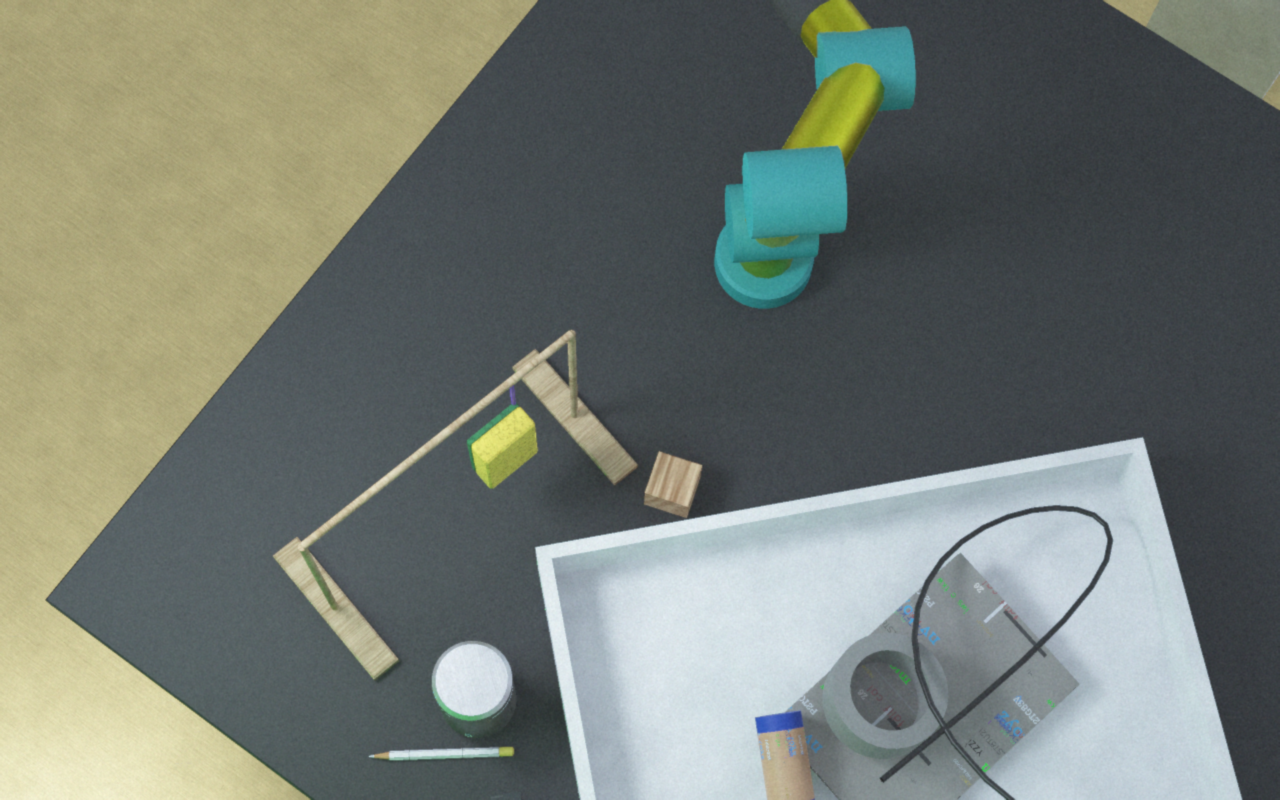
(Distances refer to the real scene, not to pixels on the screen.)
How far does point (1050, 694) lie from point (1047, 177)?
0.553 metres

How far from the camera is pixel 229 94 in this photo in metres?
3.034

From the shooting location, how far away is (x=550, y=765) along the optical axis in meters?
2.063

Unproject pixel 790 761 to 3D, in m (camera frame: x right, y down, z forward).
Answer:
(0.139, 0.335, 1.991)

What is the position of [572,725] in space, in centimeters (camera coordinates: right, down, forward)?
(-6.3, 30.3, 200.0)

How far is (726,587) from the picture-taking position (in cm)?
211.6

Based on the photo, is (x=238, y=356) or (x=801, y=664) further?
(x=238, y=356)

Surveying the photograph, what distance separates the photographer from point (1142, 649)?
2.104 metres

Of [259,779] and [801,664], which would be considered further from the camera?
[259,779]

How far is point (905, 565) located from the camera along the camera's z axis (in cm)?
212.6

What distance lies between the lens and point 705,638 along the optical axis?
2.100 metres

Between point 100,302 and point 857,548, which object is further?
point 100,302

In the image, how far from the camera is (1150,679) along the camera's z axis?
82.50 inches

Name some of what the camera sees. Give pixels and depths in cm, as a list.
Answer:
- can [474,689]: 197.3 cm

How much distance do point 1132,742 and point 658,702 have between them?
1.506 feet

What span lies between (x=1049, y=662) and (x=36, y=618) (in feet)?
4.552

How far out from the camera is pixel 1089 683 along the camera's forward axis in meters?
2.093

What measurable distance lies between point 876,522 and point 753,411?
167 millimetres
